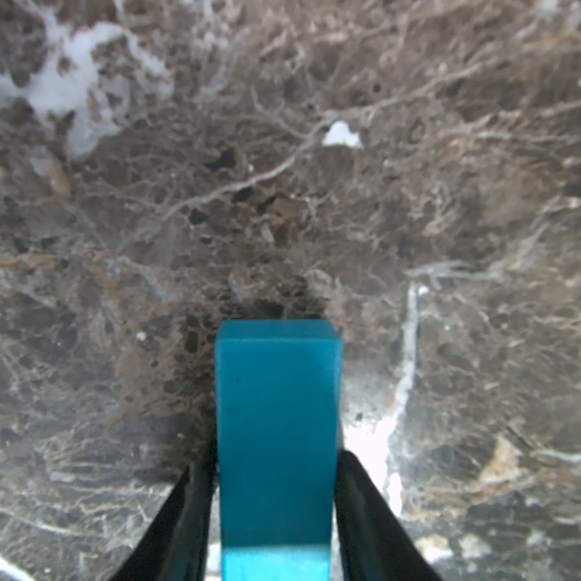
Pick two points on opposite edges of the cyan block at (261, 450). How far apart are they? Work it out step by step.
Physical span ≈ 2.9 cm
Opposite edges: (219, 450), (337, 450)
Apparent span = 337 - 219 = 118 px
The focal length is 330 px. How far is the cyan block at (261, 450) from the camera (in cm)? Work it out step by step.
Distance = focal length * physical span / apparent span = 330 * 2.9 / 118 = 8.1 cm
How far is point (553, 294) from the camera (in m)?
0.088
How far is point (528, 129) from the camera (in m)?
0.080
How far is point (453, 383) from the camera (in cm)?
9.3
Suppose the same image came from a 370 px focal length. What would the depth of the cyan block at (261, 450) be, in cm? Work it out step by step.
Distance = focal length * physical span / apparent span = 370 * 2.9 / 118 = 9.1 cm
